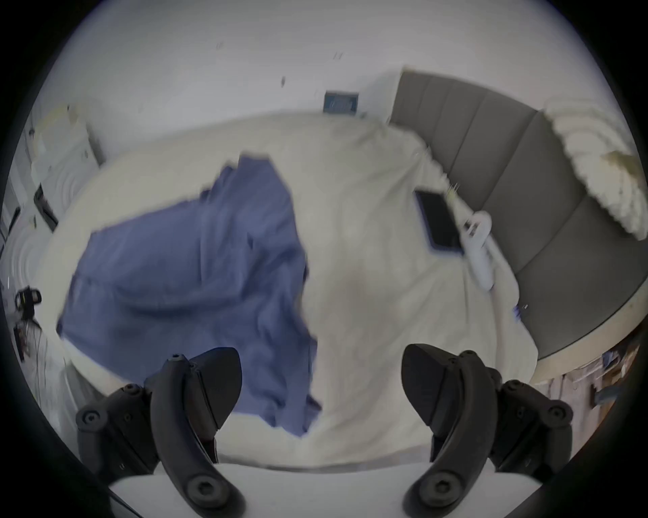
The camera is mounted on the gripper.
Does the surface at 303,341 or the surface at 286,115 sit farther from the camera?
The surface at 286,115.

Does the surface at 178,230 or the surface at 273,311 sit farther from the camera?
The surface at 178,230.

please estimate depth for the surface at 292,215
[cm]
32.1 centimetres.

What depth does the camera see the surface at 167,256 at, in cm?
26.4 centimetres.

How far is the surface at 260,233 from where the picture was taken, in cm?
29.9 centimetres.

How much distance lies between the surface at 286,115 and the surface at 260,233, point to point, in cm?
74.6 centimetres.

